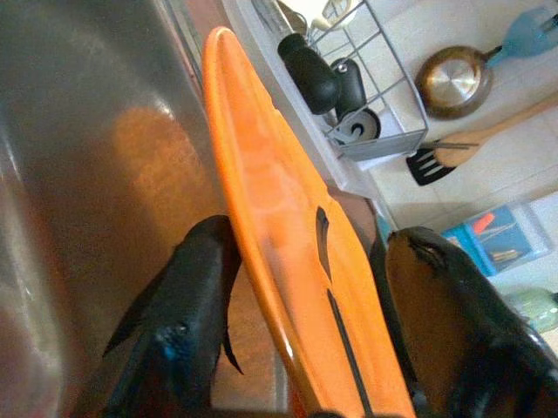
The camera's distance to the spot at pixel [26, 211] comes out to 8 in.
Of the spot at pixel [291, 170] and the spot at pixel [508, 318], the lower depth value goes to the spot at pixel [508, 318].
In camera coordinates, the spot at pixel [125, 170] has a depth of 8 in.
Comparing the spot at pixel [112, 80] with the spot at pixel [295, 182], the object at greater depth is the spot at pixel [112, 80].
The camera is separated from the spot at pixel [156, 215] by 7 in.
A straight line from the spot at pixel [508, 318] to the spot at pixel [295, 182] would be 4 in long.
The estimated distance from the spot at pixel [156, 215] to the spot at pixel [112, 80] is 3 in.
